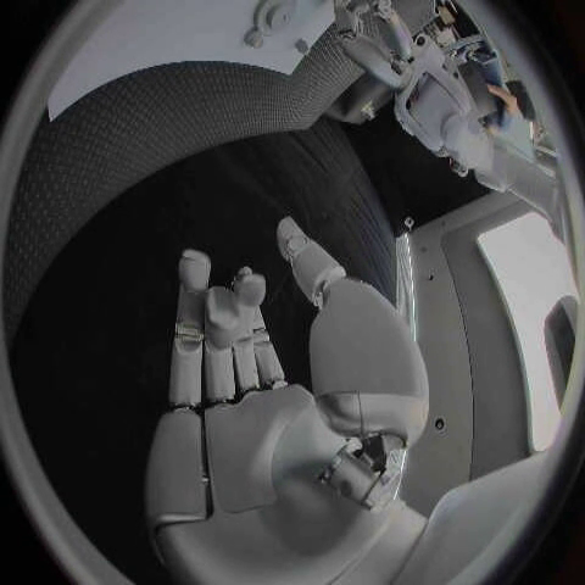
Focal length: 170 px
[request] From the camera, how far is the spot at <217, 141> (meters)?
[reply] 0.287 meters
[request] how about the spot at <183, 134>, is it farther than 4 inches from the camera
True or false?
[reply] true
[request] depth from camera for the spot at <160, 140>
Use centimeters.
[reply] 16.3 centimeters
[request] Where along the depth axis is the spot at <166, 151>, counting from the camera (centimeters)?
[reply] 19.2 centimeters
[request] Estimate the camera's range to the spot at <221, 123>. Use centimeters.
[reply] 24.6 centimeters
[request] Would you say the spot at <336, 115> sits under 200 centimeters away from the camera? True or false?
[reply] true
